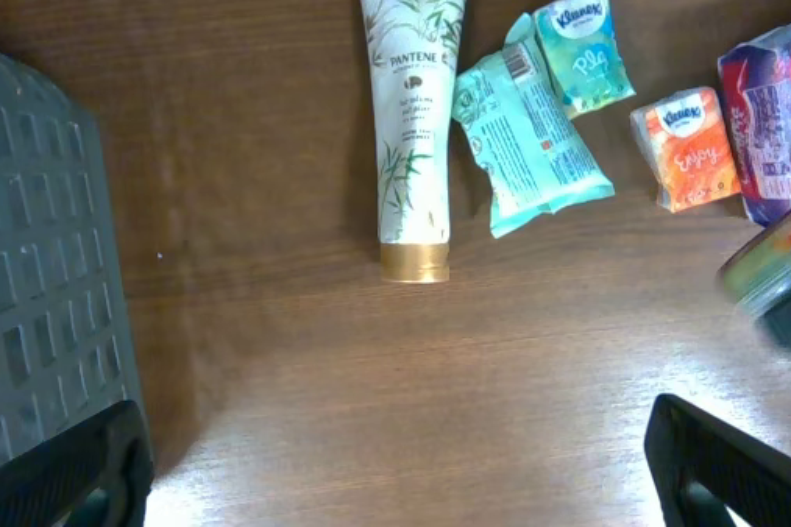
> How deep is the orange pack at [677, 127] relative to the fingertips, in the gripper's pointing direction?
26.8 cm.
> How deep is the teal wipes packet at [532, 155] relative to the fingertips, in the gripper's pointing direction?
25.0 cm.
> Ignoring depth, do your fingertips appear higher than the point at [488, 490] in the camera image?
Yes.
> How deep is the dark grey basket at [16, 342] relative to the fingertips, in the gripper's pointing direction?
12.6 cm.
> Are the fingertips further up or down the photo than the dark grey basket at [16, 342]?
Down.
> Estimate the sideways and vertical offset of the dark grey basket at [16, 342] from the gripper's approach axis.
18.5 cm left, 7.6 cm down.
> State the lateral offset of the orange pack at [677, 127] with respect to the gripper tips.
18.6 cm right.
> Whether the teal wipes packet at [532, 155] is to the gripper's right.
Yes.
